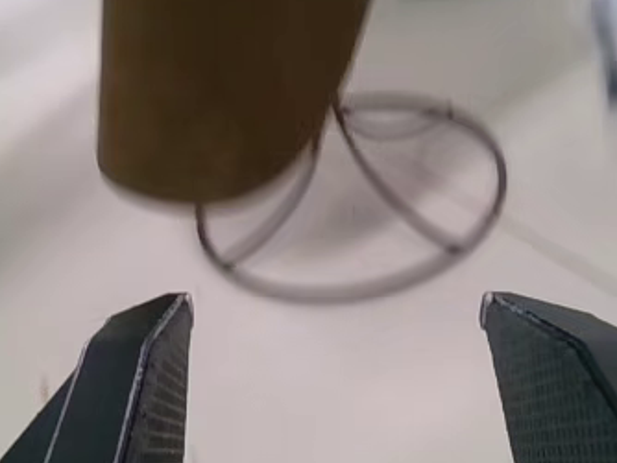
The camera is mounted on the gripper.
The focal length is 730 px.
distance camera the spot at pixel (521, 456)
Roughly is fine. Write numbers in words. nine centimetres
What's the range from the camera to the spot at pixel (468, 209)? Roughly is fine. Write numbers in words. thirty-five centimetres
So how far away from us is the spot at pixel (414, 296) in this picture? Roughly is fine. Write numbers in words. thirty-two centimetres
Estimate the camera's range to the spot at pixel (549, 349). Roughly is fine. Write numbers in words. eight centimetres
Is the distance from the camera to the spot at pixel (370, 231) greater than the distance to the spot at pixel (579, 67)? no
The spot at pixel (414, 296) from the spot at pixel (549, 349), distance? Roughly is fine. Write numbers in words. twenty-four centimetres
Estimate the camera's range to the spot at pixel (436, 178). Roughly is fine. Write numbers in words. thirty-seven centimetres
